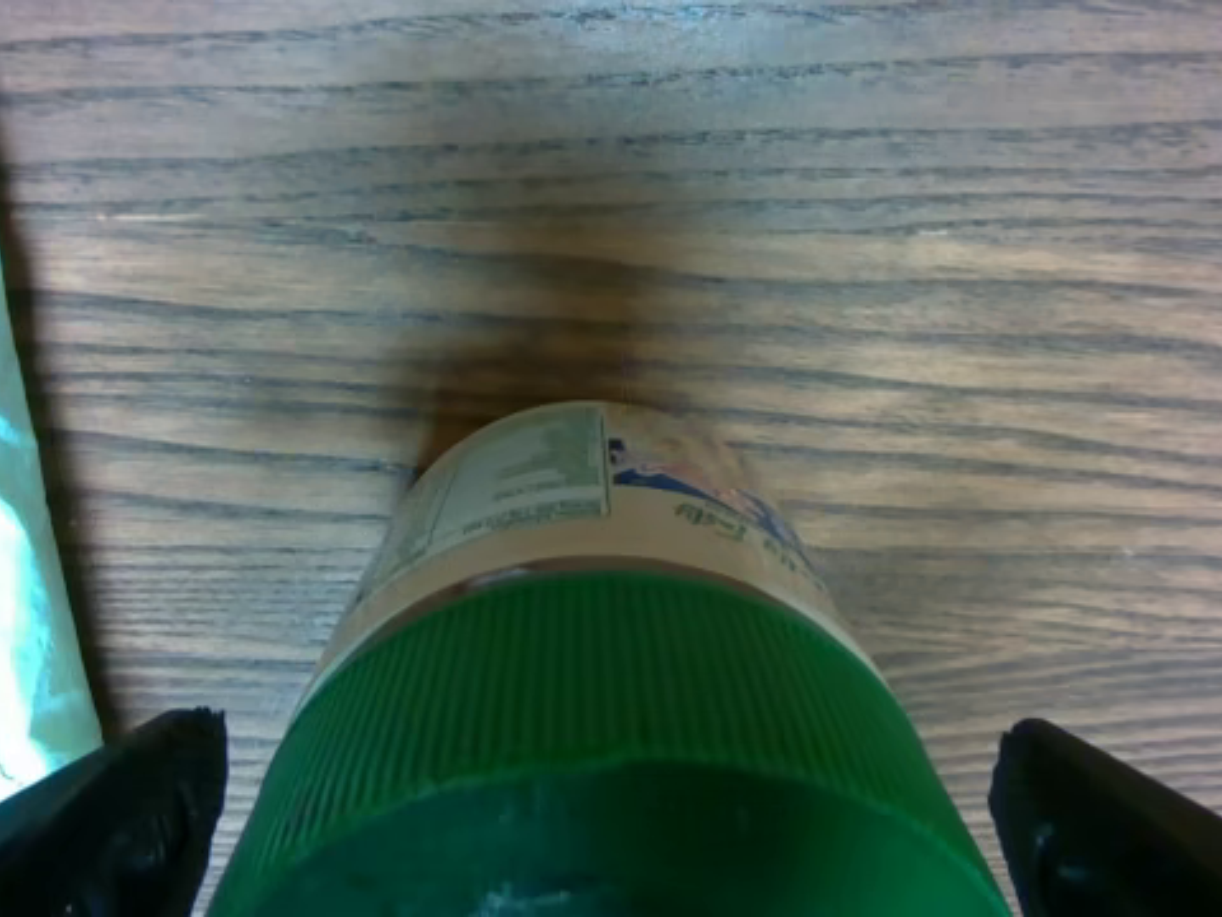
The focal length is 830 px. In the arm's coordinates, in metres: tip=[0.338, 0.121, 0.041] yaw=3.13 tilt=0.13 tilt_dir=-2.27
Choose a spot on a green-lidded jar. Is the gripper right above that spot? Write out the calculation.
Green-lidded jar: at (602, 737)
Going straight down, the gripper lands at: (592, 571)
Error right in the picture ≈ -0.003 m
Error up in the picture ≈ 0.029 m (measured in the arm's xy plane; from this camera angle, the point appears below the landing spot)
Picture right, in the arm's axes = (cos(yaw), sin(yaw)) = (cos(3.13), sin(3.13)) = (-1.000, 0.012)
Picture up, in the arm's axes = (-sin(yaw), cos(yaw)) = (-0.012, -1.000)
Move = error right × picture right + error up × picture up = -0.003 × (-1.000, 0.012) + 0.029 × (-0.012, -1.000) = (0.003, -0.029) m
Target = tip + move = (0.338, 0.121) + (0.003, -0.029) = (0.341, 0.092) m
Length of the move = √(0.003² + (-0.029)²) = 0.029 m
Lined up (within 0.02 m)? 0.029 ≥ 0.02, so no
